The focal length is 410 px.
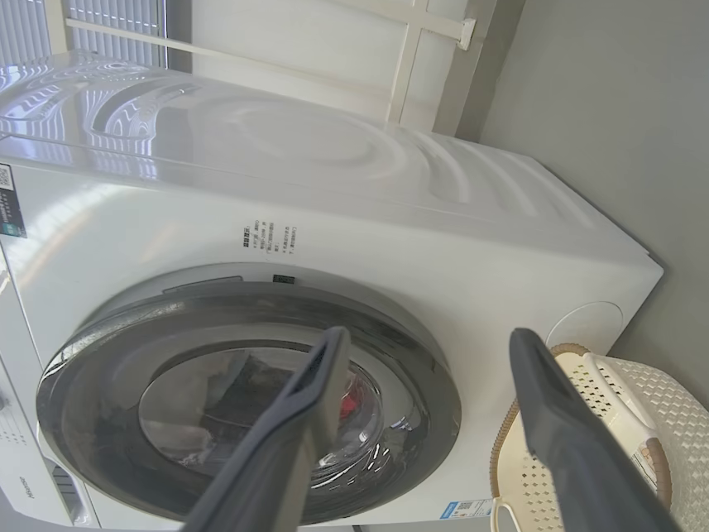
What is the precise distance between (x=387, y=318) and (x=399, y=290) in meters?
0.042

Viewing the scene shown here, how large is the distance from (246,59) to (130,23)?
0.273 m

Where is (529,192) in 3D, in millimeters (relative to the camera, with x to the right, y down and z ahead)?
(236, -100, 526)

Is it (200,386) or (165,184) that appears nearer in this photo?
(165,184)

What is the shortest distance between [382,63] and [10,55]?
850mm

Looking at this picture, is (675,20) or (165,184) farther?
(675,20)

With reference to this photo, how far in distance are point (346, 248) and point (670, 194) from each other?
0.401m

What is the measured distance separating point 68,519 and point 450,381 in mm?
595

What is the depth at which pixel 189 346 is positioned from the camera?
0.404 meters

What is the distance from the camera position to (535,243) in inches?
15.53

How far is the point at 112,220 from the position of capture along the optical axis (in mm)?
354

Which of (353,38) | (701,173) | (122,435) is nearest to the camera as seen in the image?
(701,173)

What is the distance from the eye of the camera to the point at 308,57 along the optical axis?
96.3cm

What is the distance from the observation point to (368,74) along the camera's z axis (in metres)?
0.983

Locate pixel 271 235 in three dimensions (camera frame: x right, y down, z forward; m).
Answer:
(-0.071, -0.026, 0.368)

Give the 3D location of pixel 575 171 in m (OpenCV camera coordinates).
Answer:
(0.360, -0.155, 0.626)

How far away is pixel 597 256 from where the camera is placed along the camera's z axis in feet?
1.328

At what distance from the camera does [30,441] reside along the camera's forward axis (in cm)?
52.2

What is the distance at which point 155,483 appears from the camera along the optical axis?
1.762 feet

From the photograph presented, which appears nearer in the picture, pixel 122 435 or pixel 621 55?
pixel 122 435

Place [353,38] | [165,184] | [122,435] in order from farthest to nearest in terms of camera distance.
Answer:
[353,38]
[122,435]
[165,184]

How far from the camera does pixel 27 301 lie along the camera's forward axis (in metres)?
0.398

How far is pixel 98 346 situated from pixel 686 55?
705 millimetres
